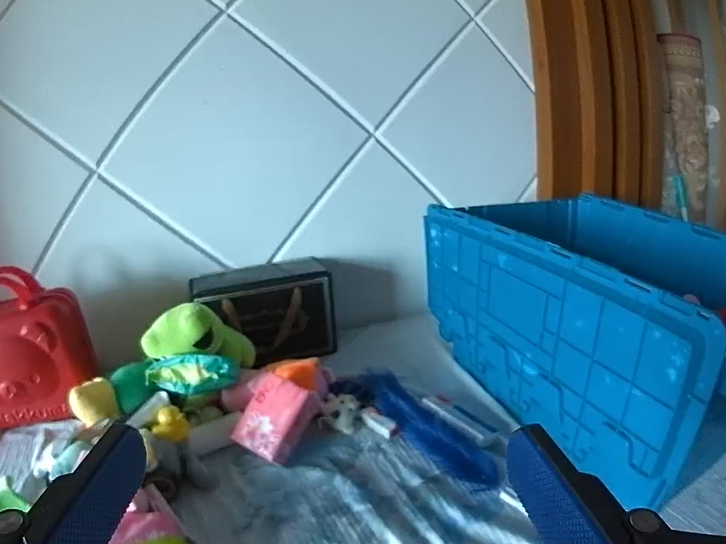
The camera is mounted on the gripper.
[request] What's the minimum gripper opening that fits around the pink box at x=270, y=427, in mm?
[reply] 88
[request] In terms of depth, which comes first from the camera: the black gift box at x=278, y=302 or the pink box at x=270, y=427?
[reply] pink box
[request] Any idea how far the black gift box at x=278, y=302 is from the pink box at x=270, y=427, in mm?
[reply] 304
